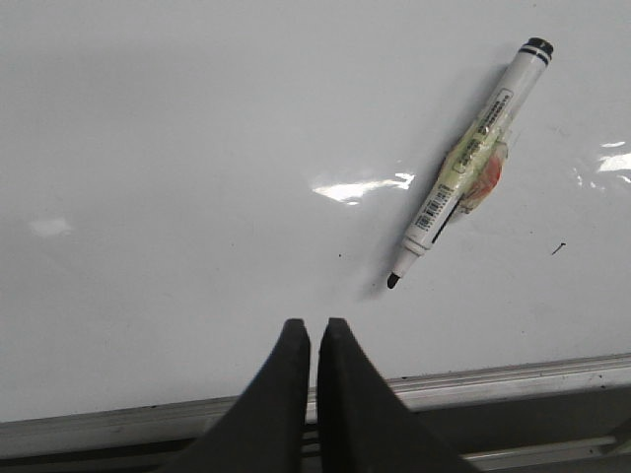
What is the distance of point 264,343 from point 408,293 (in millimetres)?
83

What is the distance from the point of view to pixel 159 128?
0.24 metres

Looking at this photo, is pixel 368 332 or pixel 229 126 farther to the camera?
pixel 368 332

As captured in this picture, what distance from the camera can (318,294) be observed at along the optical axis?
0.26 m

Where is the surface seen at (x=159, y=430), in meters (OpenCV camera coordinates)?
(-0.084, 0.115, 0.263)

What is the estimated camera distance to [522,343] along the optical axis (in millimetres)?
275

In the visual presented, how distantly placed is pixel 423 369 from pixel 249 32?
201 millimetres

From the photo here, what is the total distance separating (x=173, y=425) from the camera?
265mm

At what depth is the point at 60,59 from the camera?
23.3cm

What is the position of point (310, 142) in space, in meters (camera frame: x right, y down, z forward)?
(-0.003, -0.038, 0.248)

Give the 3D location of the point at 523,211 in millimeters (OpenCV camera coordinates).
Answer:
(111, -3, 263)

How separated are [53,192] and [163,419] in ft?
0.43

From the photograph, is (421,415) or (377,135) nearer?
(377,135)

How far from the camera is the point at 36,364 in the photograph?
254mm

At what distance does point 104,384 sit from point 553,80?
0.28m

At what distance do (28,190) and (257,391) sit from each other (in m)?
0.21

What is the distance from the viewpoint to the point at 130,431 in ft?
0.86

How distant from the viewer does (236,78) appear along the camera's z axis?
9.48 inches

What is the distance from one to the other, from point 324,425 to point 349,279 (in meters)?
0.17

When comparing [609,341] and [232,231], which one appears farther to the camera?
[609,341]

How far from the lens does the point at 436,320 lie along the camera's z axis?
0.27 meters
